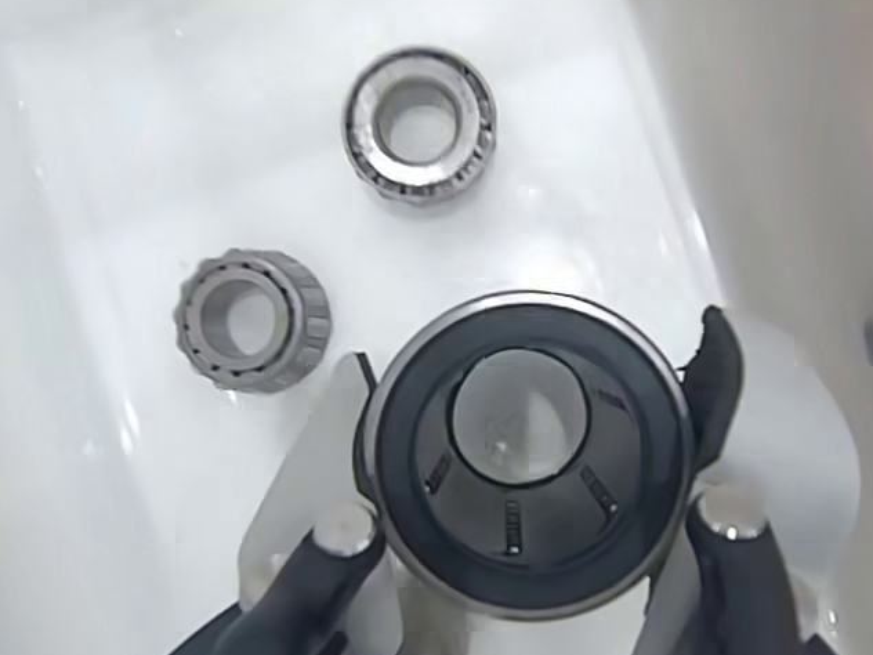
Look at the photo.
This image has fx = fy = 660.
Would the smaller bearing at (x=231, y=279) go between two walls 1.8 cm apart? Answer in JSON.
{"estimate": false}
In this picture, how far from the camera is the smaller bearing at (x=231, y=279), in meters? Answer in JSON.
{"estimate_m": 0.16}
